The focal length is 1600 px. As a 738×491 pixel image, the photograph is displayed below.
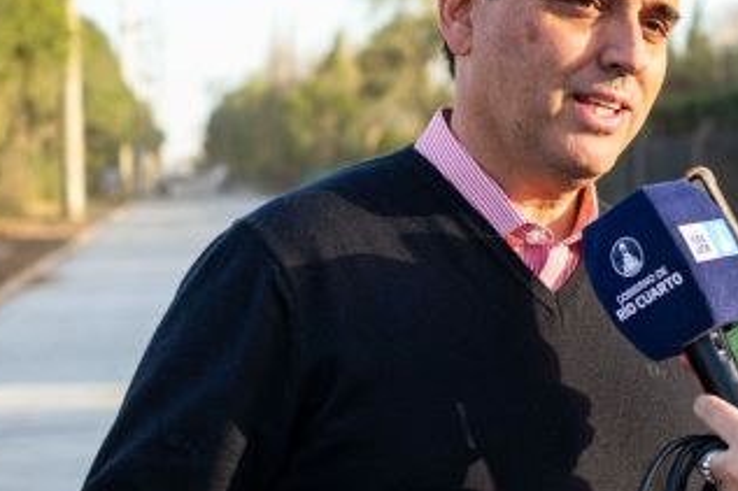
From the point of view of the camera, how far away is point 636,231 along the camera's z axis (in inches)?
78.7

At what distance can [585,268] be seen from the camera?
2.16m

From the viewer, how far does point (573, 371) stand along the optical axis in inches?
84.8

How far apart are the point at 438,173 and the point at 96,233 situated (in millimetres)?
33090

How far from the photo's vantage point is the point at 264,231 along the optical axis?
6.95 ft

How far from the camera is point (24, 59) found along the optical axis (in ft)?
104

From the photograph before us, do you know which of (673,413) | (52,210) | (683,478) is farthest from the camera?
(52,210)

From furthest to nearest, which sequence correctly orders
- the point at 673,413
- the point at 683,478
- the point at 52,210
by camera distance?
the point at 52,210, the point at 673,413, the point at 683,478

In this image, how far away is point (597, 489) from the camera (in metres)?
2.11

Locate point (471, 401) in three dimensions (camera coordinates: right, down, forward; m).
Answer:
(0.13, 0.20, 2.07)

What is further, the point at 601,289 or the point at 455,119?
the point at 455,119

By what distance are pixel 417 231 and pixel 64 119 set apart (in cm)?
3612

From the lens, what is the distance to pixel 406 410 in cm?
204

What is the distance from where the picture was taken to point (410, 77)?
57903 mm

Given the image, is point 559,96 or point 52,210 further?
point 52,210

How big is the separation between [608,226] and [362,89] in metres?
60.3

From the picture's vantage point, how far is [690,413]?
7.39 ft

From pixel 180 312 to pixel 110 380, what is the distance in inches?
363

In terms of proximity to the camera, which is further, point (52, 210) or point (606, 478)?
point (52, 210)

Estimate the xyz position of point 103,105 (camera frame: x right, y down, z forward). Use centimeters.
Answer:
(-916, -490, 5719)

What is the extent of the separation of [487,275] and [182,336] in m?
0.41

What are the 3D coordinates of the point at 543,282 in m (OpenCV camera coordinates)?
(0.24, 0.05, 2.20)

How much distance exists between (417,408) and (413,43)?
2234 inches
